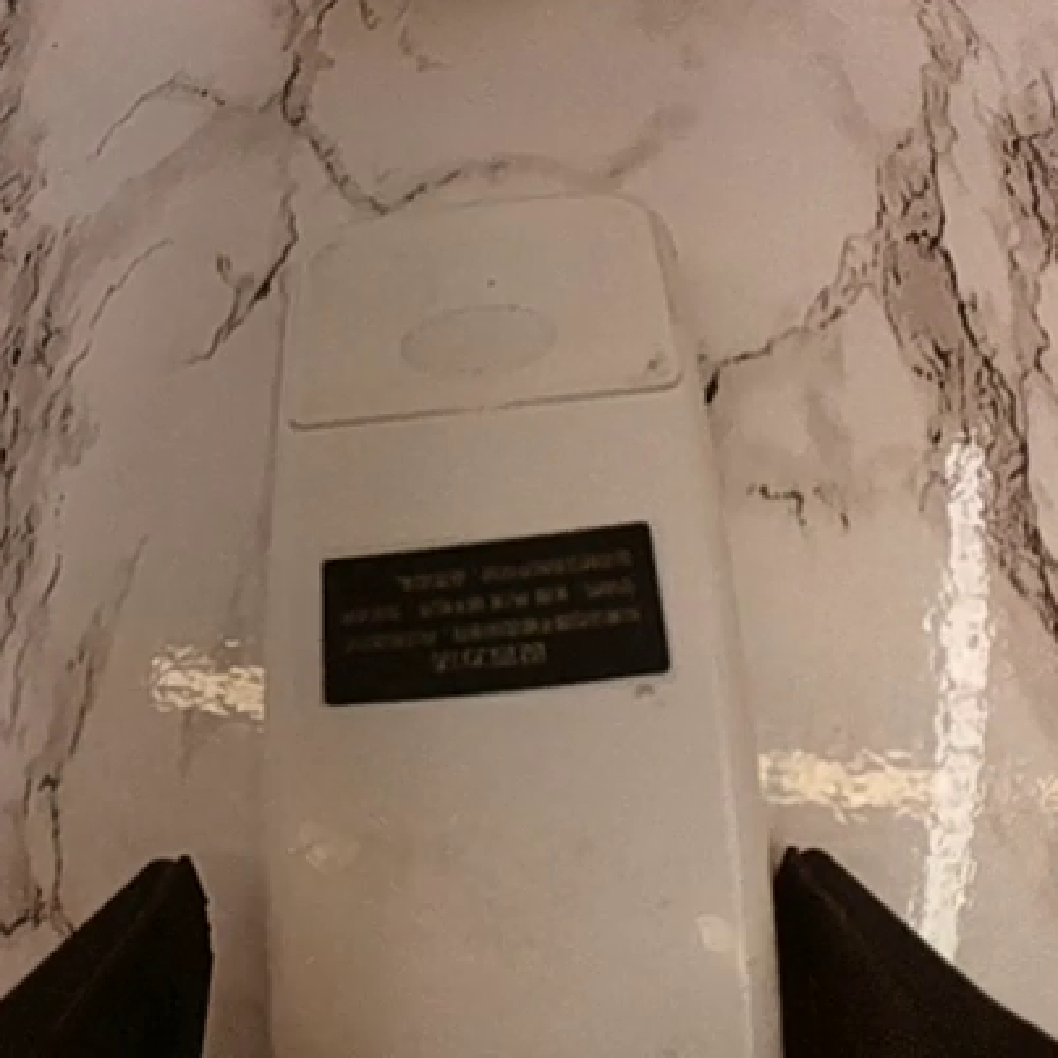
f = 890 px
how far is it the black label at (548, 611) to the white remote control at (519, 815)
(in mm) 22 millimeters
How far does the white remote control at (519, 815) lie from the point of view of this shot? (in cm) 8.4 centimeters
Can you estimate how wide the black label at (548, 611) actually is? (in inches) 0.6 inches
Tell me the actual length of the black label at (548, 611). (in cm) 3.7 centimeters
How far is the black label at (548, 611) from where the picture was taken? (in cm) 9.2 centimeters
